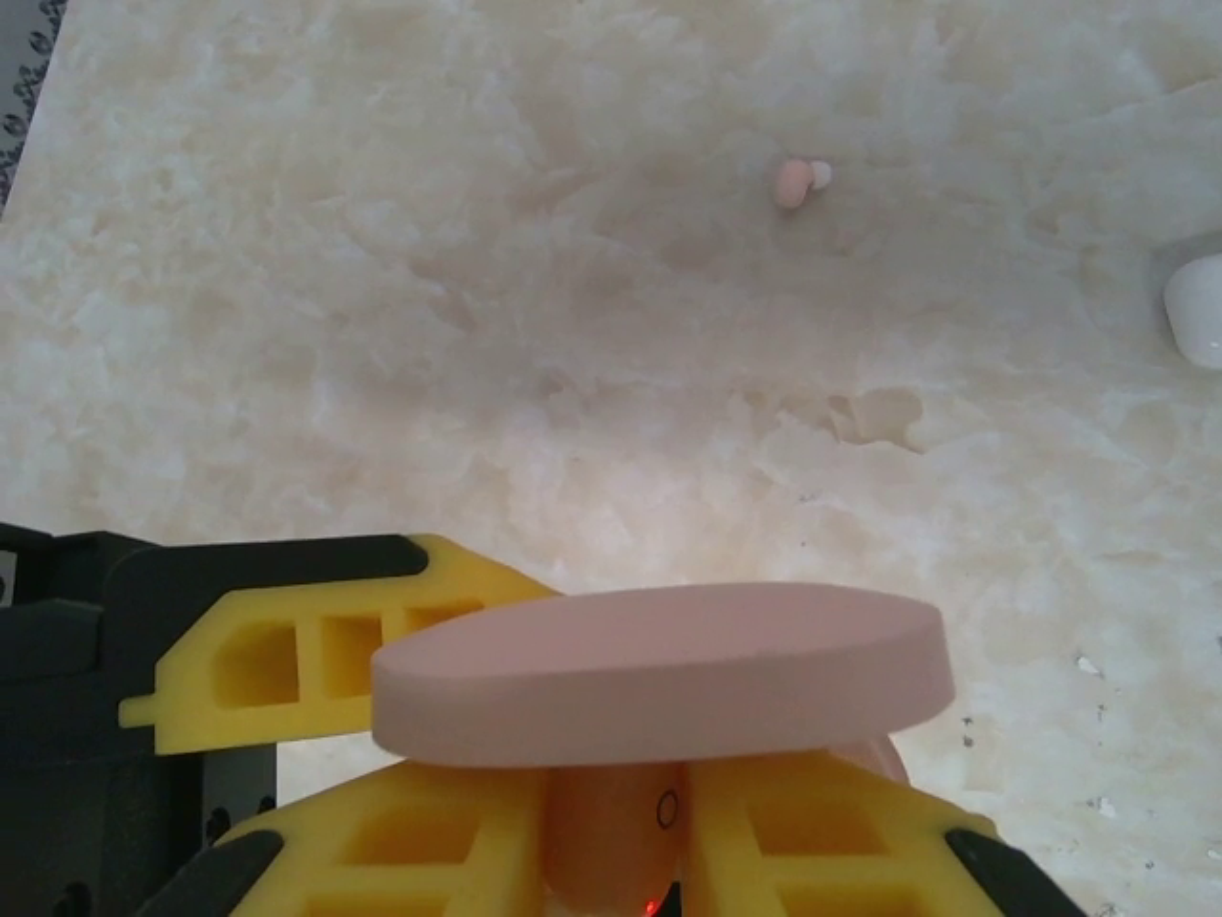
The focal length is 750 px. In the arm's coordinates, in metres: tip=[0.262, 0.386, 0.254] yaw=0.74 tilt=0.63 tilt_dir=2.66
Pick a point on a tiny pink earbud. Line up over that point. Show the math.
Tiny pink earbud: pixel (795, 184)
Going straight down, the gripper lands at: (616, 750)
Gap right in the image ≈ 0.029 m
Gap up in the image ≈ 0.195 m
Image right, in the arm's axes = (cos(yaw), sin(yaw)) = (cos(0.74), sin(0.74)) = (0.738, 0.674)
Image up, in the arm's axes = (-sin(yaw), cos(yaw)) = (-0.674, 0.738)
Move = gap right · image right + gap up · image up = 0.029 · (0.738, 0.674) + 0.195 · (-0.674, 0.738) = (-0.110, 0.163) m
New position = tip + move = (0.262, 0.386) + (-0.110, 0.163) = (0.152, 0.549) m
Distance to move = √((-0.110)² + 0.163²) = 0.197 m
Lined up already (within 0.02 m)? 0.197 ≥ 0.02, so no
